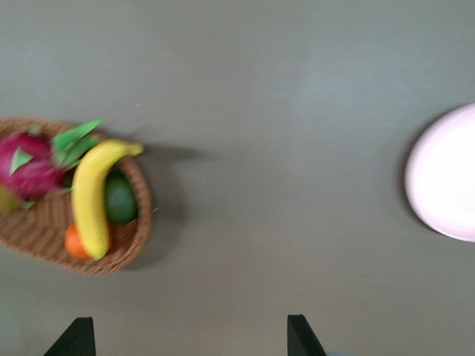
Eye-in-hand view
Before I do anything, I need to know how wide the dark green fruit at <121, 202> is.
4.5 centimeters
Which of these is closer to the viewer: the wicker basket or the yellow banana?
The yellow banana
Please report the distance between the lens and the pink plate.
46.9 centimeters
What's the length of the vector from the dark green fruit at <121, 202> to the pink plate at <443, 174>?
47.8 centimeters
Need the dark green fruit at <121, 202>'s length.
8.6 centimeters
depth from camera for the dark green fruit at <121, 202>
50.8 centimeters
